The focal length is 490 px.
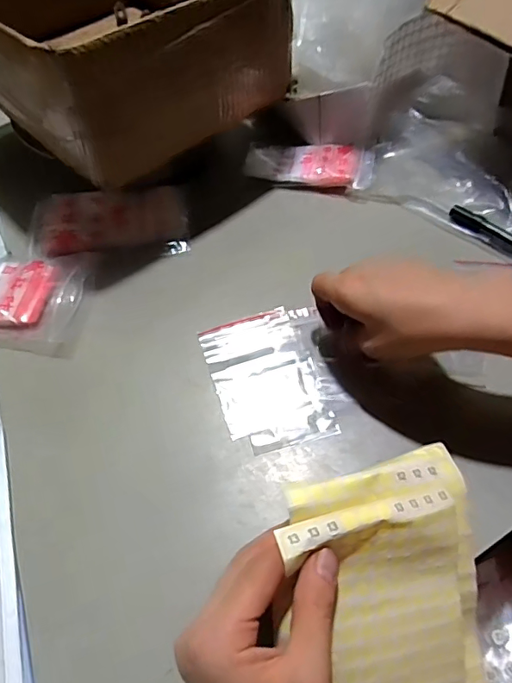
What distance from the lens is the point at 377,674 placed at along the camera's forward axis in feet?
0.992

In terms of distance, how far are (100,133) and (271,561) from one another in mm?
349

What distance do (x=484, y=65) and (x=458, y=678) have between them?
1.857ft

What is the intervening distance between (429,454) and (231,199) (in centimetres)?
34.9

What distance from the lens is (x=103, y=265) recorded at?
1.563 ft

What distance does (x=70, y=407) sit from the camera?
1.346ft

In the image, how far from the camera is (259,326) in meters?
0.439

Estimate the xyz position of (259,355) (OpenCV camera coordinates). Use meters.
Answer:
(0.003, 0.012, 0.420)

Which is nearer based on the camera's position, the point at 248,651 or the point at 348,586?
the point at 248,651

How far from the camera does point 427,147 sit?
1.721 feet

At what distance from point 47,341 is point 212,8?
308 millimetres

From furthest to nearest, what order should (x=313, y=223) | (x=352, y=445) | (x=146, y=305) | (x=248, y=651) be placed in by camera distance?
(x=313, y=223) > (x=146, y=305) > (x=352, y=445) > (x=248, y=651)

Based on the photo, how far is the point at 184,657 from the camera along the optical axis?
9.87 inches

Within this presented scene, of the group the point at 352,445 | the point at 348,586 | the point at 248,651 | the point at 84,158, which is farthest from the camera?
the point at 84,158

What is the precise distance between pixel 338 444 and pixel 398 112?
38.6 centimetres

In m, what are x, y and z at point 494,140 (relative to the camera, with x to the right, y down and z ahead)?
(0.269, -0.227, 0.559)

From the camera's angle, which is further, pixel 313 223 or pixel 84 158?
pixel 313 223

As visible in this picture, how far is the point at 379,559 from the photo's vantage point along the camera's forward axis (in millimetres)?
298

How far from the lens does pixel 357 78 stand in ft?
1.661

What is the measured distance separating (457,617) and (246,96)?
0.475m

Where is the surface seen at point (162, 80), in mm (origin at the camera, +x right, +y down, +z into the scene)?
(-78, -216, 411)

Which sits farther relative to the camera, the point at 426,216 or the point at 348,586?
the point at 426,216

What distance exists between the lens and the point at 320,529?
0.274 m
